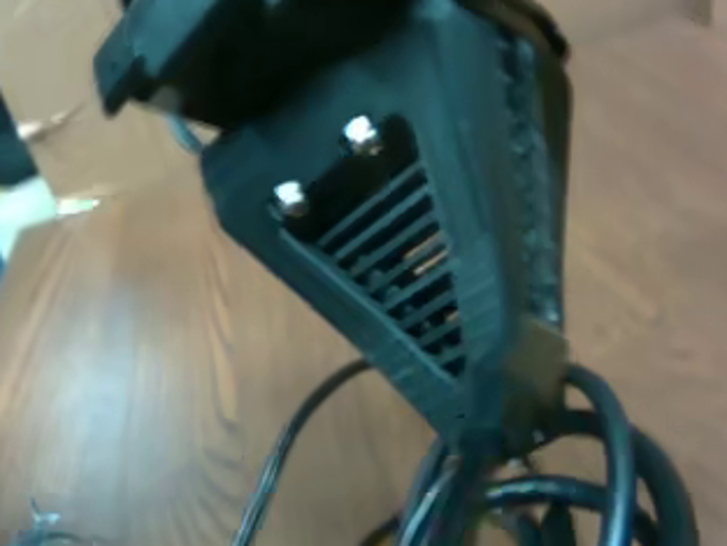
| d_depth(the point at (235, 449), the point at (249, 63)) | 0.344m |
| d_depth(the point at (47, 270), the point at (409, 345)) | 0.630m |
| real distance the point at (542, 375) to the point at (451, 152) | 0.042m |
